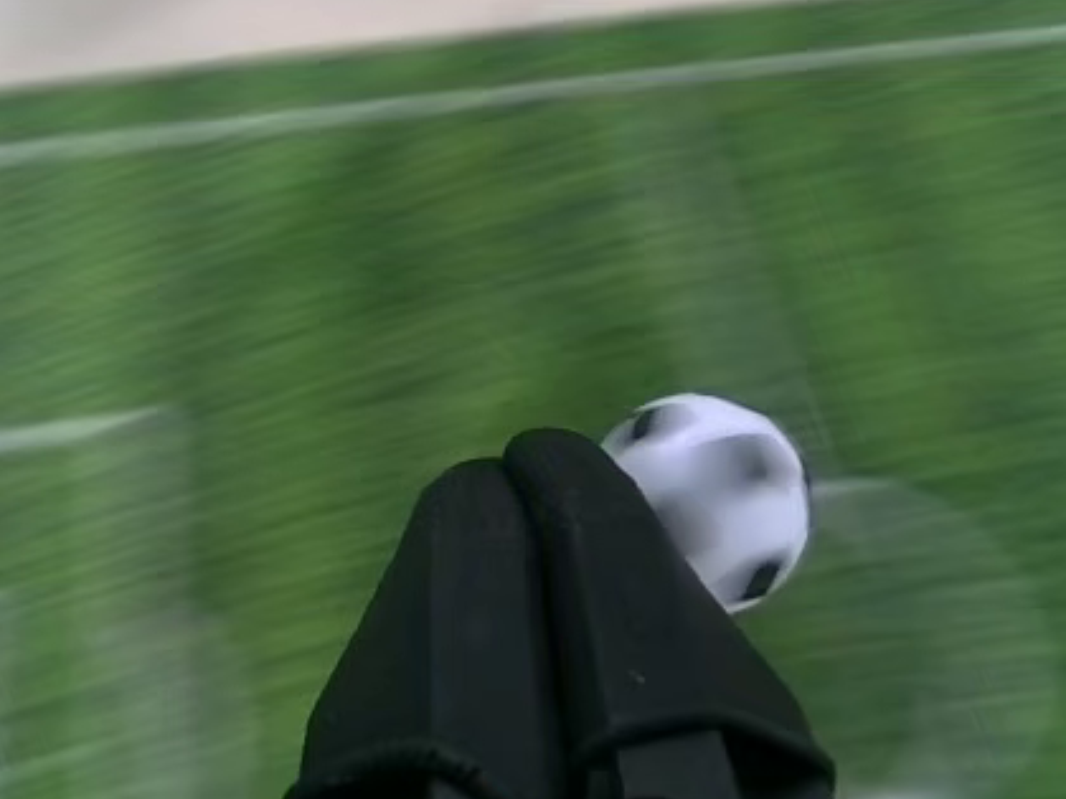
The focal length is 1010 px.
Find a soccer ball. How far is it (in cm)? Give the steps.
Location: (722, 475)
Edges: (664, 400), (791, 571)
Size in pixels = √((791 - 664)² + (571 - 400)²) = 213 px
Physical size ≈ 2.2 cm
Distance from the camera = focal length × physical size / size in pixels = 1010 × 2.2 / 213 = 10.4 cm
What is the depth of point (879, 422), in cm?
13.2
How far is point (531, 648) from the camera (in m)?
0.065
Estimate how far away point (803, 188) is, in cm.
15.3
